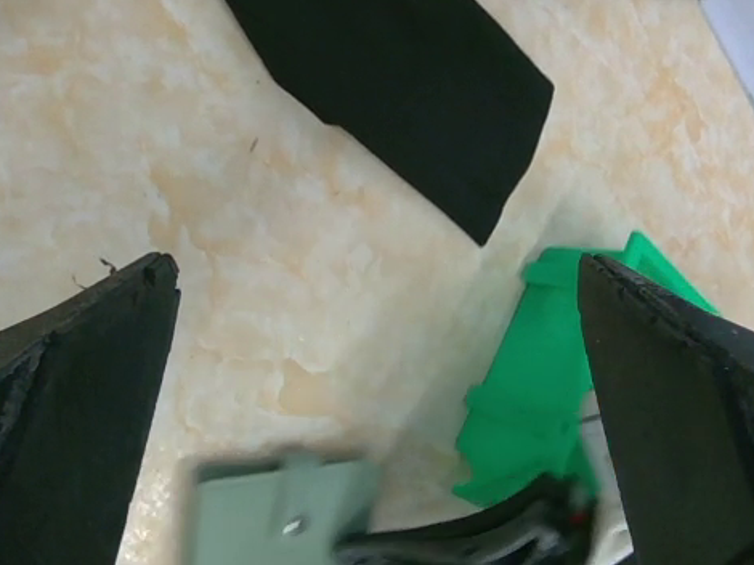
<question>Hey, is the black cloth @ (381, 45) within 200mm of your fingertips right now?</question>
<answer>no</answer>
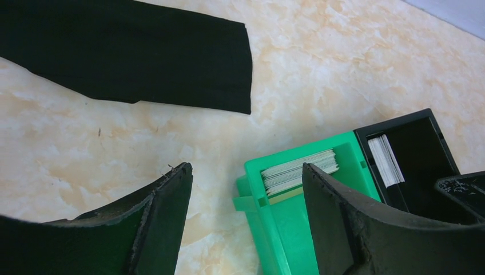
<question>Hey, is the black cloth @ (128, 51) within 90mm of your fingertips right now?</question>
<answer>no</answer>
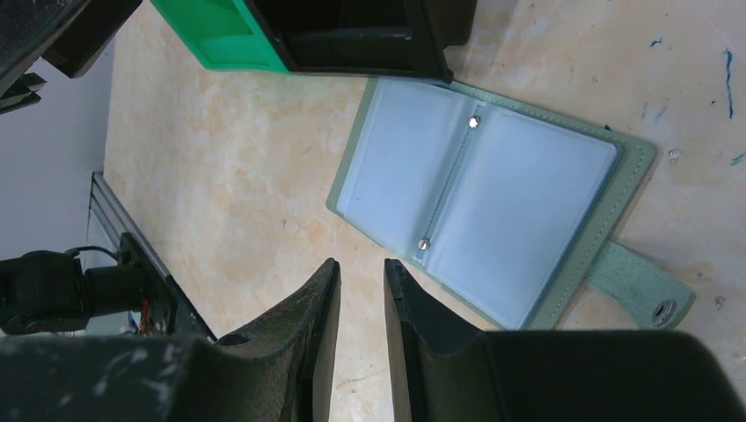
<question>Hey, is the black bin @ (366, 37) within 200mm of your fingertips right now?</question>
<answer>yes</answer>
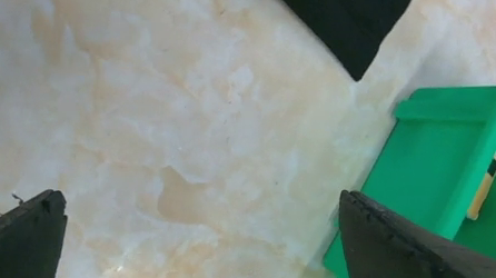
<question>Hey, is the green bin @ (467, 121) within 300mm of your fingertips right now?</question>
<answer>yes</answer>
